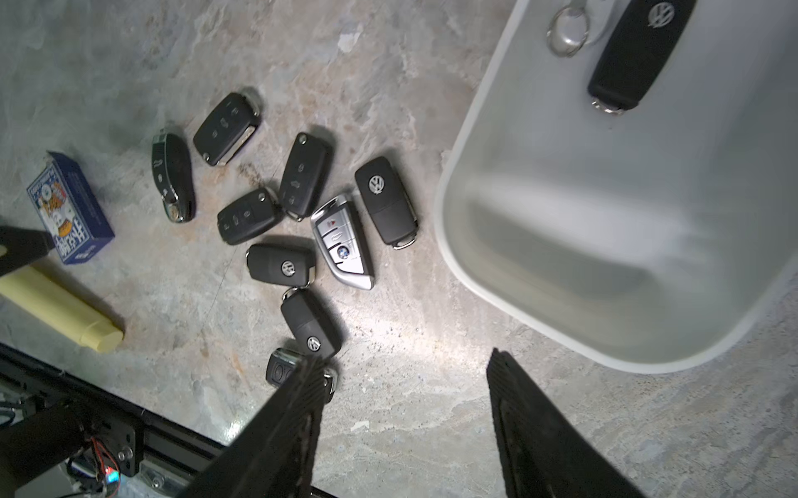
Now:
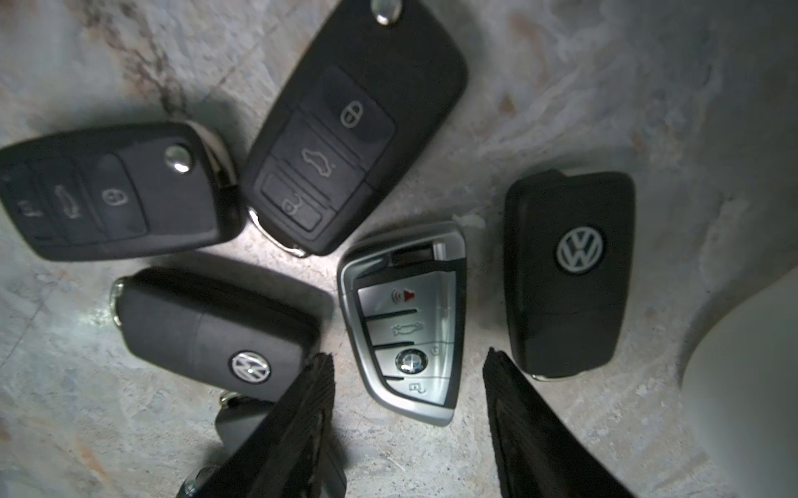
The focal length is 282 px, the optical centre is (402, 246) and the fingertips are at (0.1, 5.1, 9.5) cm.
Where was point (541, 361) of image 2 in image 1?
[385, 234]
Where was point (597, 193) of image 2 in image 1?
[375, 166]
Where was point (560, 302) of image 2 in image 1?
[377, 206]
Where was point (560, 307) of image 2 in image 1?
[377, 208]
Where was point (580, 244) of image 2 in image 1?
[375, 182]
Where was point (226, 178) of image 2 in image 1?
[275, 202]
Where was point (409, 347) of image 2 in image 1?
[340, 245]
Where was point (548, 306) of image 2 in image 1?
[374, 209]
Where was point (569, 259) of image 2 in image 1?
[374, 188]
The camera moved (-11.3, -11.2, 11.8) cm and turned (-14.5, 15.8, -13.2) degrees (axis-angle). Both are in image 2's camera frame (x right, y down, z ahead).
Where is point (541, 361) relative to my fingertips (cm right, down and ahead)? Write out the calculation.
Match in image 1: (385, 234)
Lens distortion: small
With the camera's turn undone = (385, 234) rotated by (14.5, -15.8, 13.2) degrees = (313, 144)
Disparity in x = 313 - 541 = -228 px
Pixels from centre = 313 - 402 = -89 px
Depth = (focal length * move right - pixels from centre * move ahead) / disparity = (282 * (-11.3) - (-89) * 11.8) / (-228) = (-3186.6 - (-1050.2)) / (-228) = -2136.4 / (-228) = 9.4 cm
Right of the camera ≈ 4.6 cm
Down from the camera ≈ 3.6 cm
Offset = (right, down, depth) - fingertips = (4.6, 3.6, 9.4) - (0.1, 5.1, 9.5) = (4.5, -1.5, -0.1) cm
Would the fingertips close on that exact spot? maybe
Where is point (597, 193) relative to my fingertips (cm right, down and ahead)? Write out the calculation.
Match in image 1: (375, 166)
Lens distortion: small
With the camera's turn undone = (375, 166) rotated by (14.5, -15.8, 13.2) degrees = (317, 58)
Disparity in x = 317 - 597 = -280 px
Pixels from centre = 317 - 402 = -85 px
Depth = (focal length * move right - pixels from centre * move ahead) / disparity = (282 * (-11.3) - (-85) * 11.8) / (-280) = (-3186.6 - (-1003)) / (-280) = -2183.6 / (-280) = 7.8 cm
Right of the camera = (x - centre x) * depth / focal length = (597 - 402) * 7.8 / 282 = 5.4 cm
Down from the camera = (y - centre y) * depth / focal length = (193 - 246) * 7.8 / 282 = -1.5 cm
Offset = (right, down, depth) - fingertips = (5.4, -1.5, 7.8) - (0.1, 5.1, 9.5) = (5.3, -6.6, -1.7) cm
Would the fingertips close on that exact spot? no
